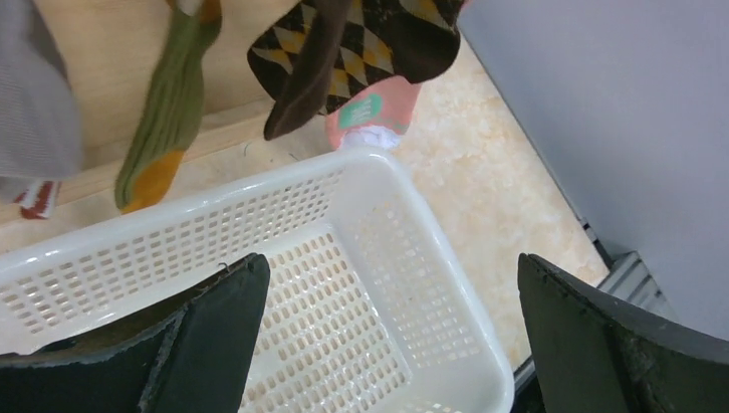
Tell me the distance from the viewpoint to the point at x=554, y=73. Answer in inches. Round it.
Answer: Approximately 26 inches.
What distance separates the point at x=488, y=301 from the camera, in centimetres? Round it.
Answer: Approximately 52 centimetres.
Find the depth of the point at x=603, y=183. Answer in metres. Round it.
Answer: Approximately 0.67 metres.
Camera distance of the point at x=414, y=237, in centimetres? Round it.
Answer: Approximately 40 centimetres.
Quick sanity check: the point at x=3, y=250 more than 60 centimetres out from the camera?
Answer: No.
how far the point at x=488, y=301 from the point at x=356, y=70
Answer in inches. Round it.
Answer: Approximately 13 inches.
